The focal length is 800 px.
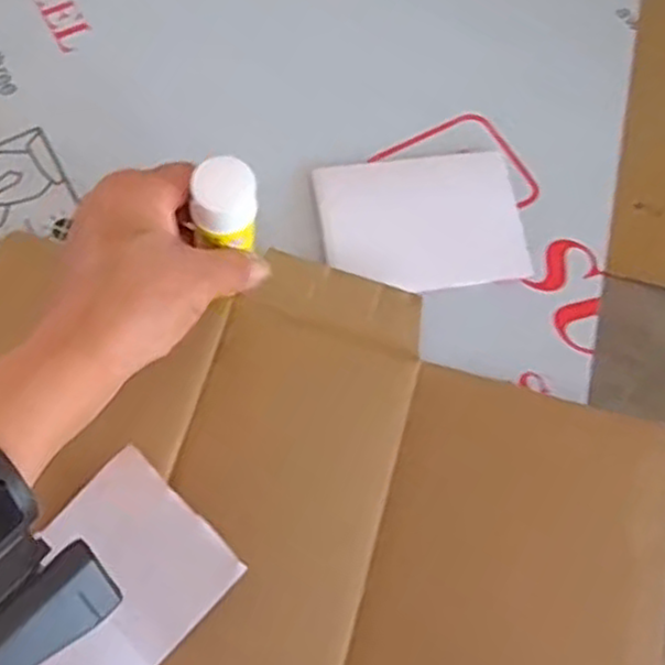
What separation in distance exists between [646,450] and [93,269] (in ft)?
0.92

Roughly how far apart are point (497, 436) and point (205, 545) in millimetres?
152

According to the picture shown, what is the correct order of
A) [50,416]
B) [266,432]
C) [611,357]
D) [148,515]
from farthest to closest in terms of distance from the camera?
[611,357] → [266,432] → [148,515] → [50,416]

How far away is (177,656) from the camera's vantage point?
0.37 metres

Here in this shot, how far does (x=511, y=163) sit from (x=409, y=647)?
27.1 cm

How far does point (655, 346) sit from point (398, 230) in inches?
24.50

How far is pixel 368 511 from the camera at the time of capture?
40.5cm

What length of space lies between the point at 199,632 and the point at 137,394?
11.4 centimetres

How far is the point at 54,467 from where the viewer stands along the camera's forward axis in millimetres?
373

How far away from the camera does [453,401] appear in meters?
0.42

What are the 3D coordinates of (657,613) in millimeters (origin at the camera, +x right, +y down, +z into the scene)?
(147, 126, 390)

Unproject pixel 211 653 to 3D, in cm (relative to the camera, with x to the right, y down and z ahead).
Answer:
(-5.6, 14.6, 37.7)

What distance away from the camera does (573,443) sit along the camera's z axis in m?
0.41

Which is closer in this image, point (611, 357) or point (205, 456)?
point (205, 456)

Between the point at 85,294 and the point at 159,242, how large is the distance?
3.7 cm

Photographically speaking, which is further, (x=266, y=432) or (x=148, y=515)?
(x=266, y=432)

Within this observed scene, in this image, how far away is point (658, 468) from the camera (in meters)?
0.41

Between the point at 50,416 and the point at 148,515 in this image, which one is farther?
the point at 148,515

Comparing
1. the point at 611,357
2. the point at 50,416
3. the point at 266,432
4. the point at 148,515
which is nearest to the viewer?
the point at 50,416

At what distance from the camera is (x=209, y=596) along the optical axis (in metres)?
0.37

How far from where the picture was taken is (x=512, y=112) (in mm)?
648

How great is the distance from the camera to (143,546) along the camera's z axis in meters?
0.37

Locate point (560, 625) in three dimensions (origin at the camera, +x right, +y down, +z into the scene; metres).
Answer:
(0.103, 0.132, 0.386)
